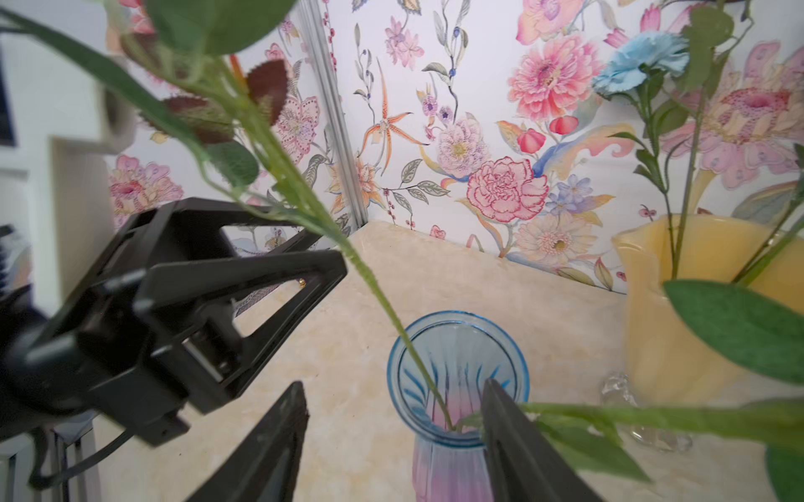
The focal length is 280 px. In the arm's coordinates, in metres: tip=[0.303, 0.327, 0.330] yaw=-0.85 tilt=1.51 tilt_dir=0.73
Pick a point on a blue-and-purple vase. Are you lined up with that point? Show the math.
Blue-and-purple vase: at (457, 314)
Going straight down, the gripper lands: below the image
Gap right in the image ≈ 0.038 m
Gap up in the image ≈ 0.118 m
Image right, in the arm's axes = (cos(yaw), sin(yaw)) = (cos(-0.85), sin(-0.85)) = (0.660, -0.751)
Image up, in the arm's axes = (-sin(yaw), cos(yaw)) = (0.751, 0.660)
Move = gap right × image right + gap up × image up = 0.038 × (0.660, -0.751) + 0.118 × (0.751, 0.660) = (0.114, 0.049) m
Target = tip + move = (0.303, 0.327) + (0.114, 0.049) = (0.417, 0.376) m
Distance to move = √(0.114² + 0.049²) = 0.124 m
Lined up (within 0.02 m)? 0.124 ≥ 0.02, so no
